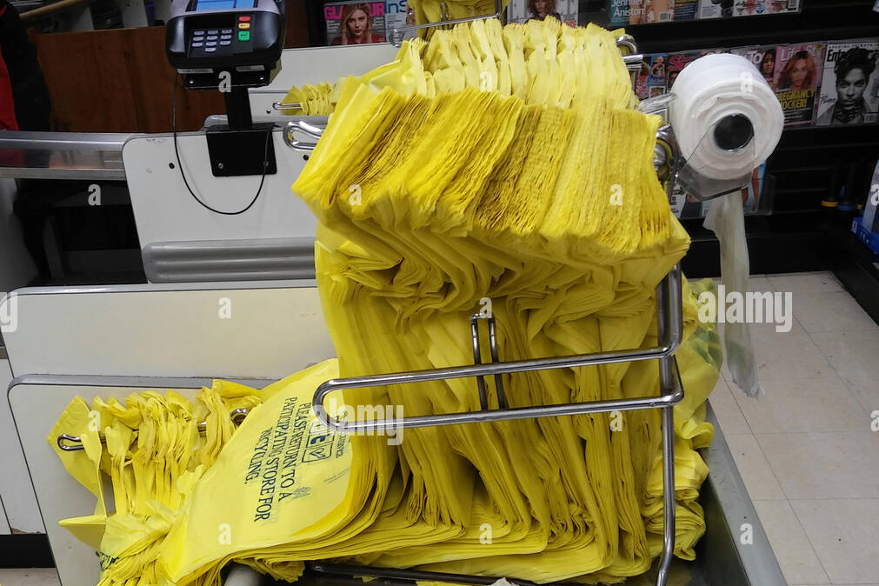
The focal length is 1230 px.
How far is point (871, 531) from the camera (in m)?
1.94
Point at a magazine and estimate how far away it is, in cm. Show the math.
Position in the image: (849, 83)
Edge pixels: (839, 124), (857, 40)
Size in the image = sqrt((857 - 839)^2 + (124 - 40)^2) = 86 px
Actual size ≈ 20.9 cm
Depth = focal length * actual size / size in the image = 1230 * 20.9 / 86 = 298.9 cm
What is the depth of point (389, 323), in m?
0.87
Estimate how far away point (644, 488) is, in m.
0.94
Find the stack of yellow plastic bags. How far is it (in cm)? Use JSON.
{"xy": [398, 297], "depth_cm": 84.9}
